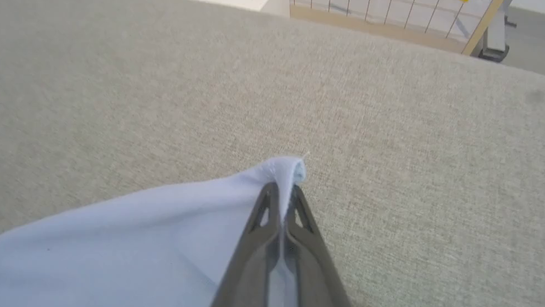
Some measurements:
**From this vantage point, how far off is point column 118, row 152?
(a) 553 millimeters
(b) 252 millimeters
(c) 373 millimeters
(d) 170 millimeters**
(d)

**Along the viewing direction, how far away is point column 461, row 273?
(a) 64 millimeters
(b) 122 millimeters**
(b)

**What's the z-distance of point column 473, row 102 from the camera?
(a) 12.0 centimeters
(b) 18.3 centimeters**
(b)

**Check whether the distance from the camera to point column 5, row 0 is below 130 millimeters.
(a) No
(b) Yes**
(a)

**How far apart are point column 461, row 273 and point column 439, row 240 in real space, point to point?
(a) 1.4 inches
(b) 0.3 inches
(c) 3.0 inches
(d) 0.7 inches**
(d)

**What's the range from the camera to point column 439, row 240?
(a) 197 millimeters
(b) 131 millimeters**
(b)

